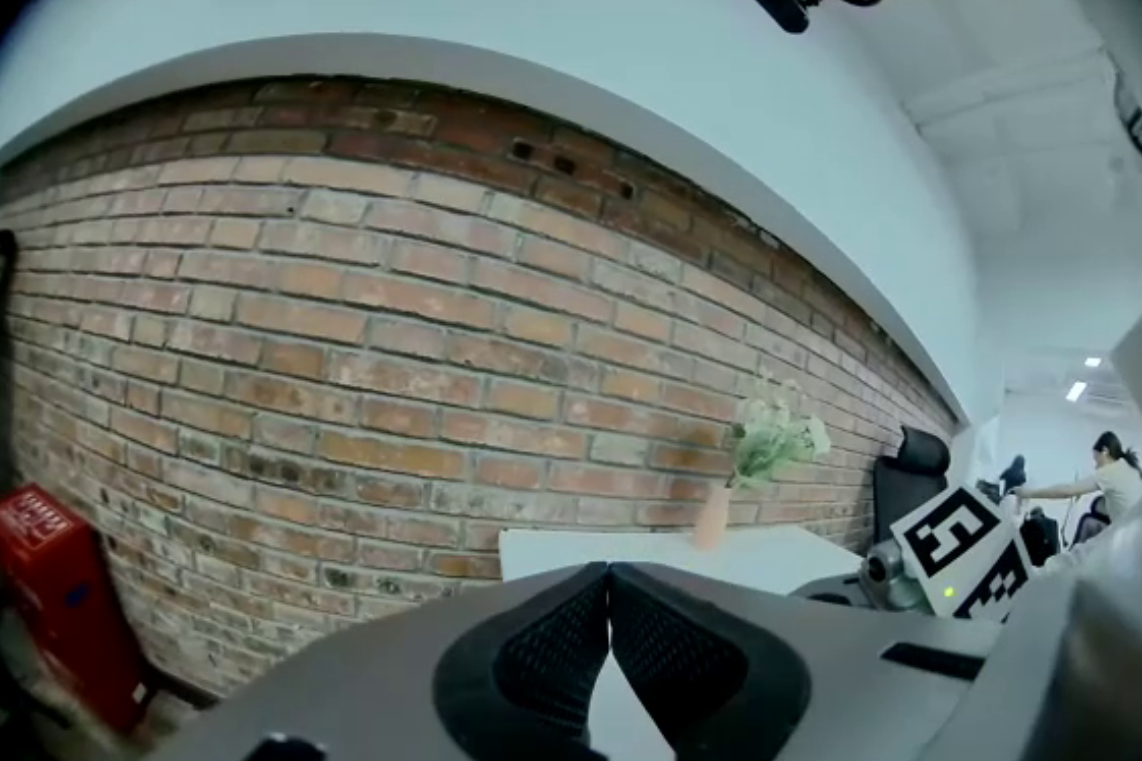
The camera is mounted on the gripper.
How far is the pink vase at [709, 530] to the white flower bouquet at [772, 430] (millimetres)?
about 219 mm
